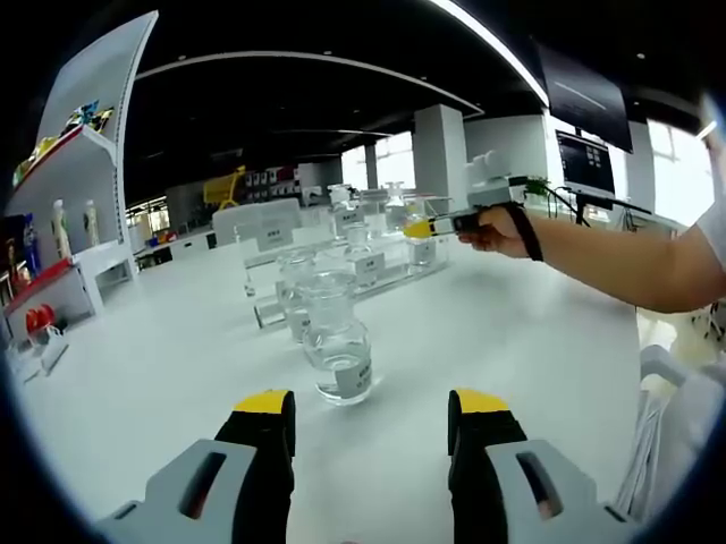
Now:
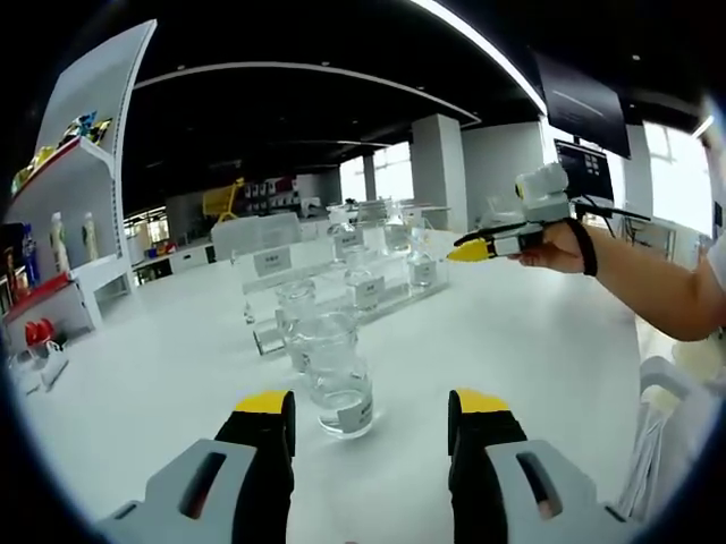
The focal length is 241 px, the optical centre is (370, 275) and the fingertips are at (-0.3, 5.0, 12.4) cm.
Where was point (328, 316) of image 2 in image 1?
[328, 274]
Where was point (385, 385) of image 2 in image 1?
[383, 355]
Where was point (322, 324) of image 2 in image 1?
[321, 280]
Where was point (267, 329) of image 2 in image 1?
[268, 304]
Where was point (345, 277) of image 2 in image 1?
[345, 253]
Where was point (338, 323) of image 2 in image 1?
[337, 279]
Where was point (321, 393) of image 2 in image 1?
[320, 358]
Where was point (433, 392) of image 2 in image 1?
[432, 364]
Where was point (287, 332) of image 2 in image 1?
[288, 301]
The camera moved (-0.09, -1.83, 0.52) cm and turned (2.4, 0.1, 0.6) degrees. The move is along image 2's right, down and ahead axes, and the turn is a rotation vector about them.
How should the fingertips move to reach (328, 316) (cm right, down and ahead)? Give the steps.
Same point in image 1: (328, 274)
Lens distortion: small
Corrected for the turn = (328, 274) rotated by (-2.4, -0.1, -0.6) degrees = (328, 285)
Parallax in y = 285 - 316 = -31 px
Pixels from centre = 285 - 275 = 10 px
Depth = (focal length × move down - pixels from centre × move ahead) / parallax = (241 × (-1.83) - 10 × 0.52) / (-31) = (-441.03 - 5.2) / (-31) = -446.23 / (-31) = 14.4 cm
Right of the camera = (x - centre x) × depth / focal length = (328 - 370) × 14.4 / 241 = -2.5 cm
Down from the camera = (y - centre y) × depth / focal length = (316 - 275) × 14.4 / 241 = 2.4 cm
Offset = (right, down, depth) - fingertips = (-2.5, 2.4, 14.4) - (-0.3, 5.0, 12.4) = (-2.2, -2.6, 2.0) cm
Between the fingers? no
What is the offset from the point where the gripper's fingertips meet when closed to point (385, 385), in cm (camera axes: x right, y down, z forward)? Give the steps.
Same point in image 1: (383, 355)
Lens distortion: too large to triangulate
Depth ≈ 20.2 cm
Right of the camera ≈ 1.3 cm
Down from the camera ≈ 10.0 cm
Offset = (right, down, depth) - fingertips = (1.3, 10.0, 20.2) - (-0.3, 5.0, 12.4) = (1.6, 5.0, 7.8) cm
Between the fingers? no
